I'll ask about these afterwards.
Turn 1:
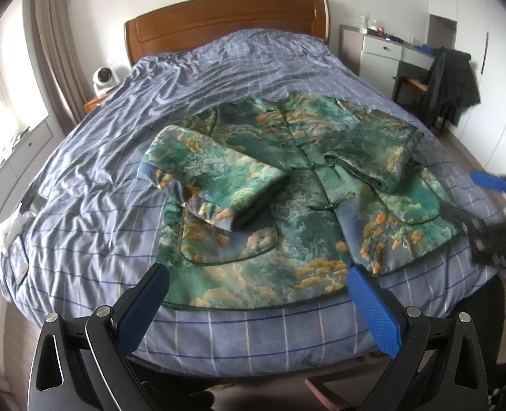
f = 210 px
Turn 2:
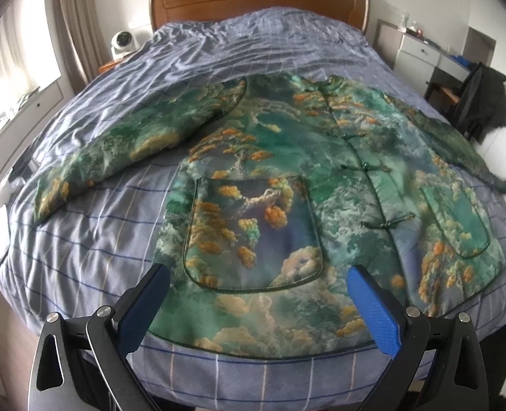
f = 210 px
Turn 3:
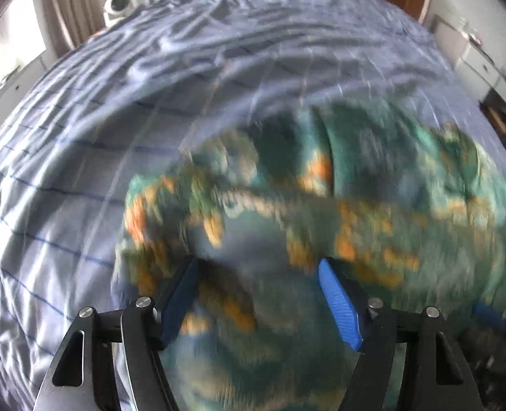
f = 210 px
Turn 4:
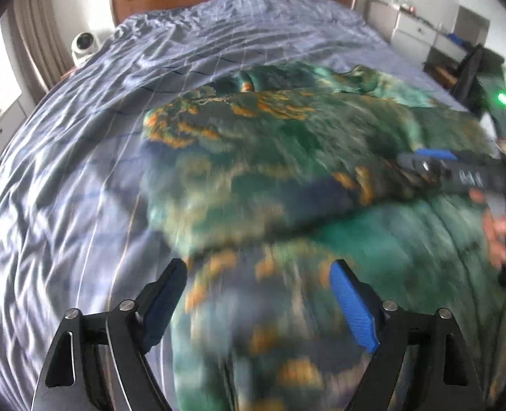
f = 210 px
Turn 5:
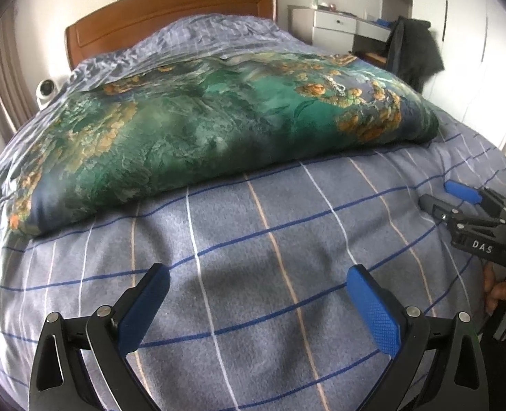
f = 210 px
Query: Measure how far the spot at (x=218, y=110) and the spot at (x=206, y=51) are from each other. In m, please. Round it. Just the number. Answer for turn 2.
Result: 0.72
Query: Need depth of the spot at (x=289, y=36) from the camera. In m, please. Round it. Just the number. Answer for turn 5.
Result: 0.92
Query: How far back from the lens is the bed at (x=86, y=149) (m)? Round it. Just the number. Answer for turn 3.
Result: 0.13
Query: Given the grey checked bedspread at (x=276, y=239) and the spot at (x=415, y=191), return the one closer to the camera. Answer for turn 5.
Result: grey checked bedspread at (x=276, y=239)
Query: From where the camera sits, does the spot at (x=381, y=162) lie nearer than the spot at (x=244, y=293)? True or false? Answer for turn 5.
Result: False.
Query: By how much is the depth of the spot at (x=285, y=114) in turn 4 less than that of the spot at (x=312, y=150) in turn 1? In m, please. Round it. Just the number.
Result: 0.20
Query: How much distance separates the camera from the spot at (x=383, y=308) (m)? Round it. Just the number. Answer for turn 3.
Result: 0.06
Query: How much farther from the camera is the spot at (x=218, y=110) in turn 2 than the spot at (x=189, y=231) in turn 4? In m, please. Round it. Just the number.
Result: 0.21
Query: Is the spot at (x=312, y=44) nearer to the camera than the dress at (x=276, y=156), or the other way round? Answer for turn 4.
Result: dress at (x=276, y=156)
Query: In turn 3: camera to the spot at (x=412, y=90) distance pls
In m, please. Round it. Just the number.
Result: 0.26
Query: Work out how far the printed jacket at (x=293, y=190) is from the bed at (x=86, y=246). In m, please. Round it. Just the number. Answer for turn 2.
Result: 0.29
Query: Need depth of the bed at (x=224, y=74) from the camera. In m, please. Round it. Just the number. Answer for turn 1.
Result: 0.96
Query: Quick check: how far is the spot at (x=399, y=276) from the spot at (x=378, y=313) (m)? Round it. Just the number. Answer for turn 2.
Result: 0.15
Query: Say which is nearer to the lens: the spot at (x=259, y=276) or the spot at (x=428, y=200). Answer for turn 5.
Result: spot at (x=259, y=276)
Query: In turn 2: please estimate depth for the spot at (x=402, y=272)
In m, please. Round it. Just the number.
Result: 0.18
